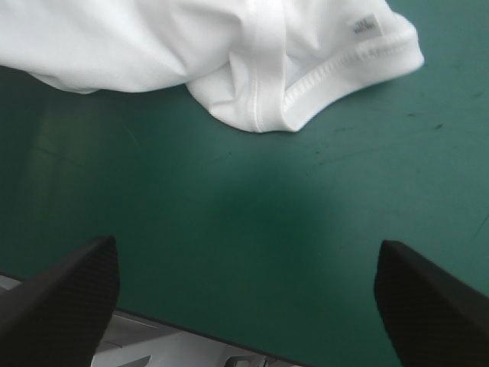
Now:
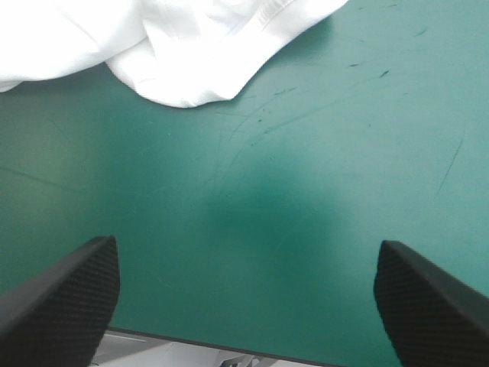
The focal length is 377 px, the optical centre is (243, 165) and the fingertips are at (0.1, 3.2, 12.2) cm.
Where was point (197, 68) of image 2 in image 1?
[269, 99]
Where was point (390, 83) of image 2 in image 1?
[442, 136]
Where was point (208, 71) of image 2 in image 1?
[279, 103]
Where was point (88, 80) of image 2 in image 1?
[165, 97]
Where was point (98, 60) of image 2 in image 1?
[182, 82]
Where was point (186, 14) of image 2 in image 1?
[273, 55]
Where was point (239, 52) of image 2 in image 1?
[310, 90]
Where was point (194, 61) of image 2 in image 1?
[268, 93]
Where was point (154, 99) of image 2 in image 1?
[225, 120]
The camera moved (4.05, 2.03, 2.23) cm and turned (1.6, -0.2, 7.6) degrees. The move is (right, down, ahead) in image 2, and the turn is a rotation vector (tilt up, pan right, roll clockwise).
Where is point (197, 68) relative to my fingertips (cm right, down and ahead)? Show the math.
Match in image 1: (269, 99)
Lens distortion: small
Without the rotation = (269, 99) rotated by (-1.6, 0.2, -7.6) degrees = (262, 107)
Shift in x = 262 − 197 = 65 px
Pixels from centre = 262 − 243 = 19 px
Depth = (focal length × move right − pixels from centre × move ahead) / shift = (377 × 4.05 − 19 × 2.23) / 65 = (1526.85 − 42.37) / 65 = 1484.48 / 65 = 22.8 cm
Right of the camera = (x − centre x) × depth / focal length = (197 − 243) × 22.8 / 377 = -2.8 cm
Down from the camera = (y − centre y) × depth / focal length = (68 − 165) × 22.8 / 377 = -5.9 cm
Offset = (right, down, depth) − fingertips = (-2.8, -5.9, 22.8) − (0.1, 3.2, 12.2) = (-2.9, -9.1, 10.6) cm
Between the fingers? no
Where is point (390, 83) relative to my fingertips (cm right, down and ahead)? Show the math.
Match in image 1: (442, 136)
Lens distortion: small
Without the rotation = (442, 136) rotated by (-1.6, 0.2, -7.6) degrees = (438, 120)
Shift in x = 438 − 390 = 48 px
Pixels from centre = 438 − 243 = 195 px
Depth = (focal length × move right − pixels from centre × move ahead) / shift = (377 × 4.05 − 195 × 2.23) / 48 = (1526.85 − 434.85) / 48 = 1092 / 48 = 22.8 cm
Right of the camera = (x − centre x) × depth / focal length = (390 − 243) × 22.8 / 377 = 8.9 cm
Down from the camera = (y − centre y) × depth / focal length = (83 − 165) × 22.8 / 377 = -5.0 cm
Offset = (right, down, depth) − fingertips = (8.9, -5.0, 22.8) − (0.1, 3.2, 12.2) = (8.8, -8.2, 10.6) cm
Between the fingers? no
